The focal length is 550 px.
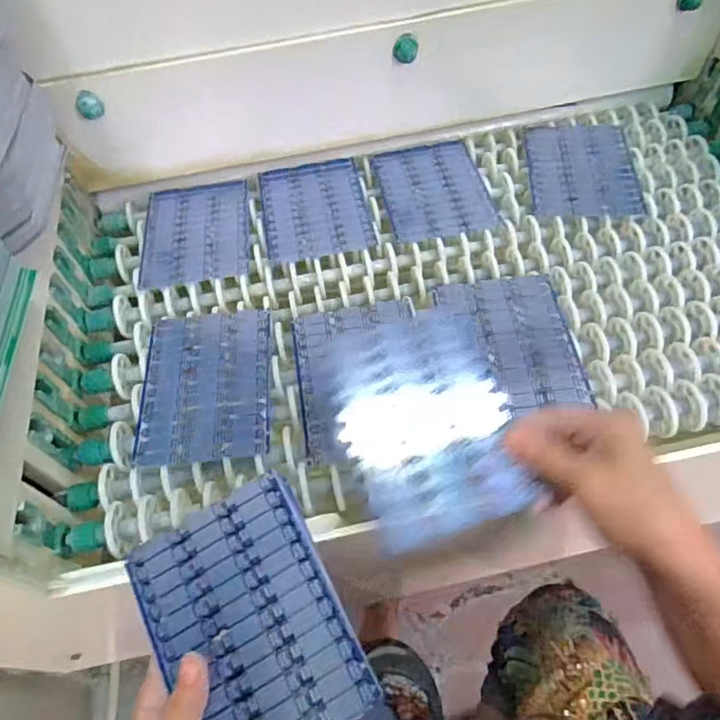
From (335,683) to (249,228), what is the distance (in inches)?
16.53

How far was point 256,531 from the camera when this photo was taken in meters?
0.343

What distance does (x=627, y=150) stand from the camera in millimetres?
600

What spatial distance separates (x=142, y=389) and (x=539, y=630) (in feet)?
1.840

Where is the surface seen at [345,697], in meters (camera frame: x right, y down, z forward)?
(-0.008, 0.186, 0.303)

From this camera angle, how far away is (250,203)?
0.588 metres

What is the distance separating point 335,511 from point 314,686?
124 mm

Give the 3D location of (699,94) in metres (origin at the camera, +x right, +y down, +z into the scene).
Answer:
(0.389, -0.304, 0.630)

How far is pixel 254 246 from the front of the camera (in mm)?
553

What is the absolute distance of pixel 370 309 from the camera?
0.497 meters

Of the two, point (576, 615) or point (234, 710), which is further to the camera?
point (576, 615)

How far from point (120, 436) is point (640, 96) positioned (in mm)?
694

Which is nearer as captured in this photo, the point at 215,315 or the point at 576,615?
the point at 215,315

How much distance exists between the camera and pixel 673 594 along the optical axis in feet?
1.046

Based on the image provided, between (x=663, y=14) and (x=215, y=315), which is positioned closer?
(x=215, y=315)

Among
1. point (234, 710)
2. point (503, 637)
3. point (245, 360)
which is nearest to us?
point (234, 710)

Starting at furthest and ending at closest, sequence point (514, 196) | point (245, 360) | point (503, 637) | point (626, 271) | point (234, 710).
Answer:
point (503, 637), point (514, 196), point (626, 271), point (245, 360), point (234, 710)

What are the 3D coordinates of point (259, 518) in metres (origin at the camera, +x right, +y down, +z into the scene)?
(-0.063, 0.099, 0.345)

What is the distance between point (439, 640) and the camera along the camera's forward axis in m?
1.221

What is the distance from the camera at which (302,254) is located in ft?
1.781

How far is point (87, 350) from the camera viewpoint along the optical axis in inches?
20.30

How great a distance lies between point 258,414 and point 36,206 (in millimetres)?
240

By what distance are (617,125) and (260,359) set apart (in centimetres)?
48.7
